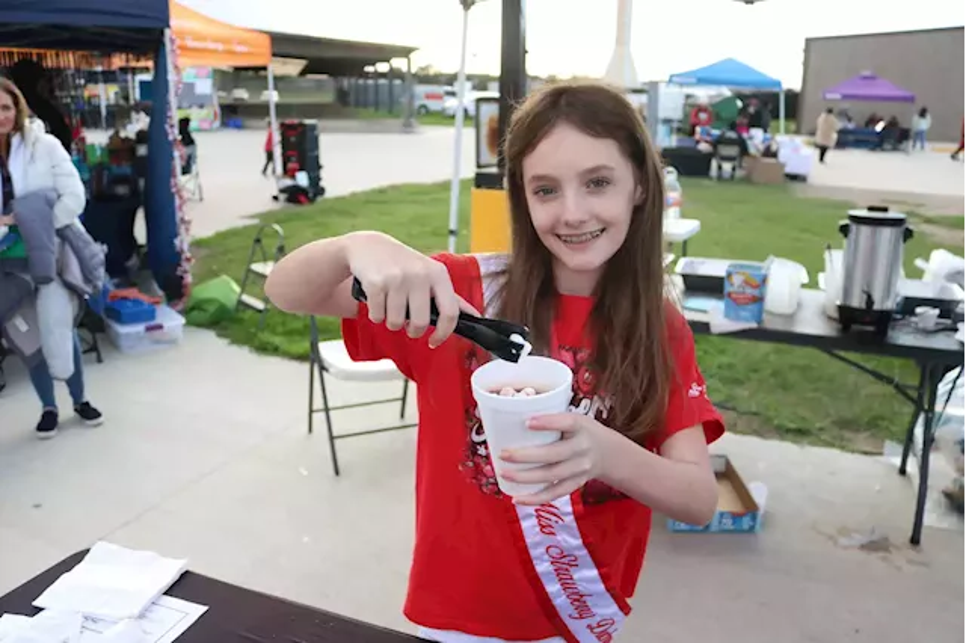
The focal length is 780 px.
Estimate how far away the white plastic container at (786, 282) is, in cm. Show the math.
Edge pixels: (786, 258), (786, 315)
True size ≈ 25.5 cm
Size in the image = 315 - 258 = 57 px
Distance = focal length * true size / size in the image = 780 * 25.5 / 57 = 348.9 cm
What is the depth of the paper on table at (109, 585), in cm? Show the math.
Edge pixels: (33, 604), (186, 560)
True size ≈ 27.9 cm
Size in the image = sqrt((186 - 33)^2 + (604 - 560)^2) = 159 px
Distance = focal length * true size / size in the image = 780 * 27.9 / 159 = 136.9 cm
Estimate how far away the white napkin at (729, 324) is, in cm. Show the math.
Edge pixels: (710, 331), (758, 323)
True size ≈ 20.8 cm
Size in the image = sqrt((758 - 710)^2 + (331 - 323)^2) = 49 px
Distance = focal length * true size / size in the image = 780 * 20.8 / 49 = 331.1 cm
